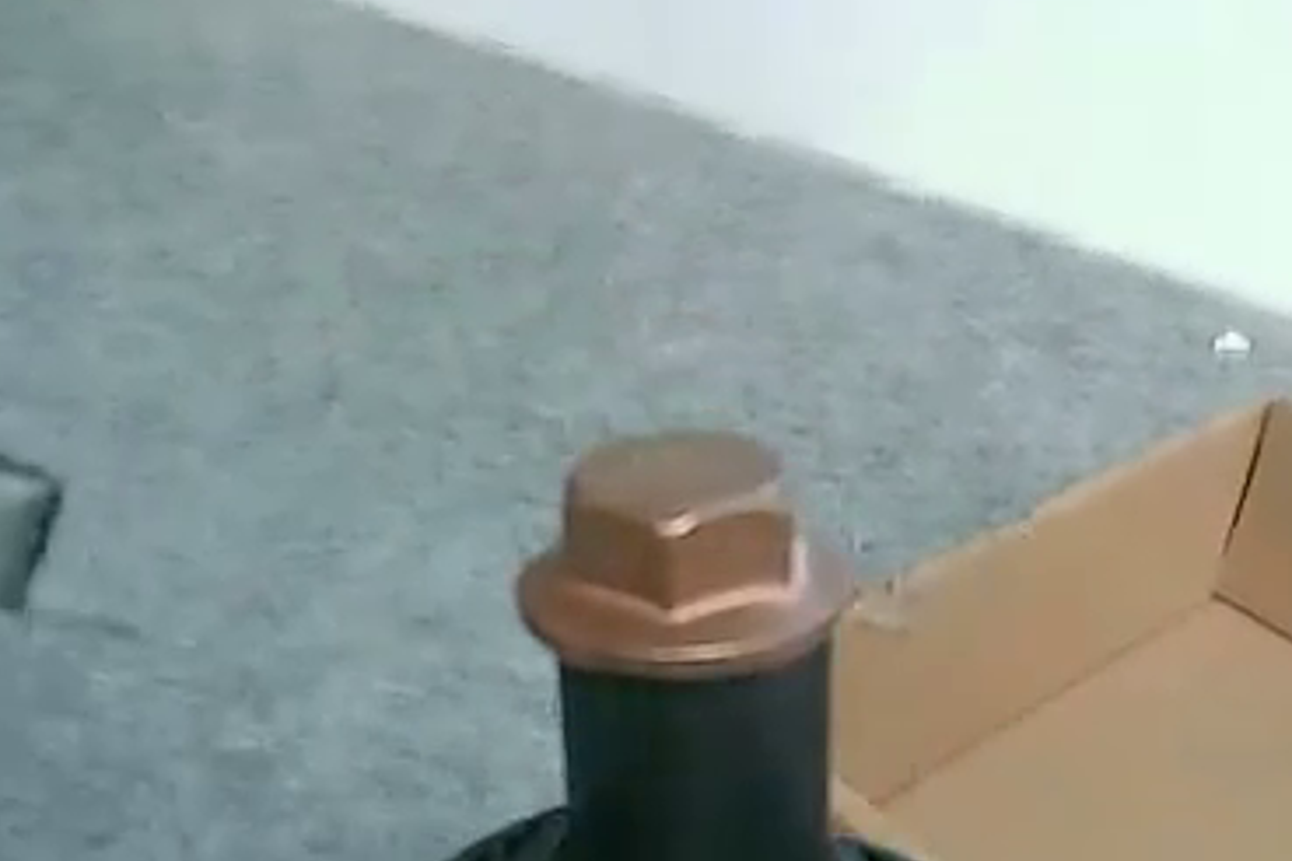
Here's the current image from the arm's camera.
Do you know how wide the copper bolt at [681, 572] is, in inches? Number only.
0.7

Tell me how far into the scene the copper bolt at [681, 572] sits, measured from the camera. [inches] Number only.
3.5

